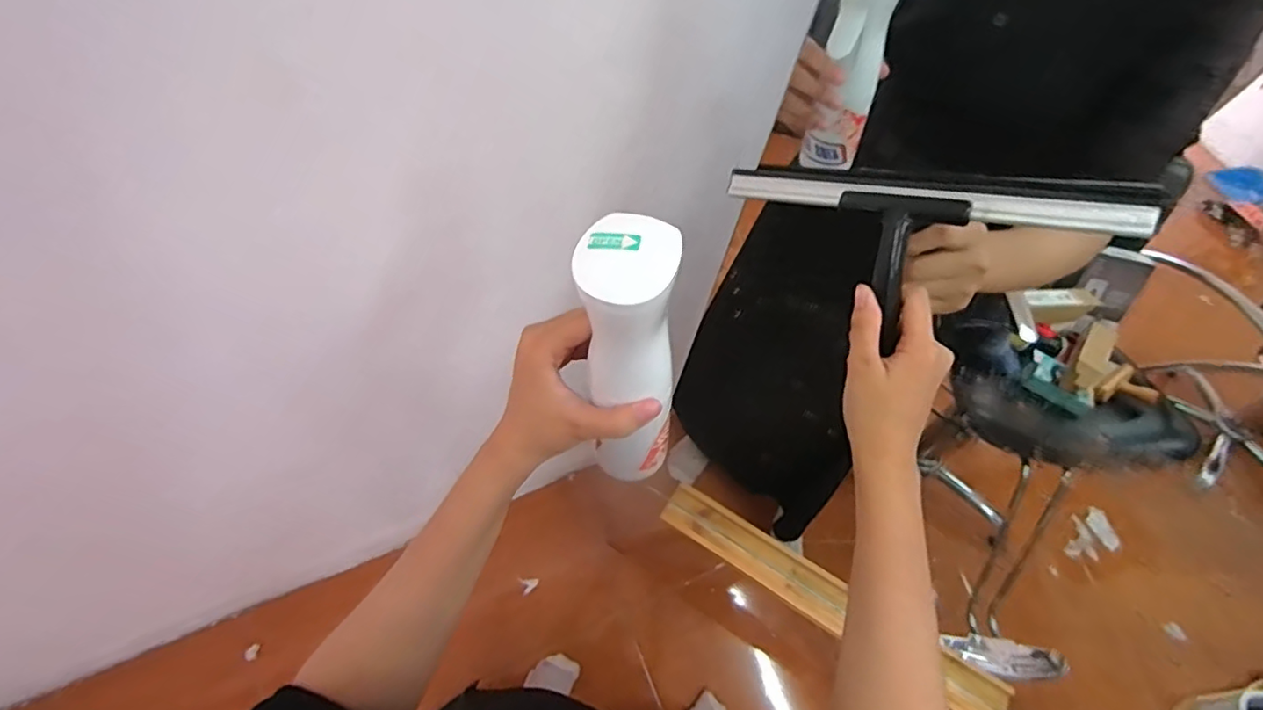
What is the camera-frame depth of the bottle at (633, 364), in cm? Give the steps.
Edges: (630, 212), (611, 476)
Actual span parallel to the image plane ≈ 15.5 cm
Span in the image = sqrt((630 - 611)^2 + (476 - 212)^2) = 265 px
Focal length ≈ 600 px
Depth = focal length * actual span / span in the image = 600 * 15.5 / 265 = 35.1 cm
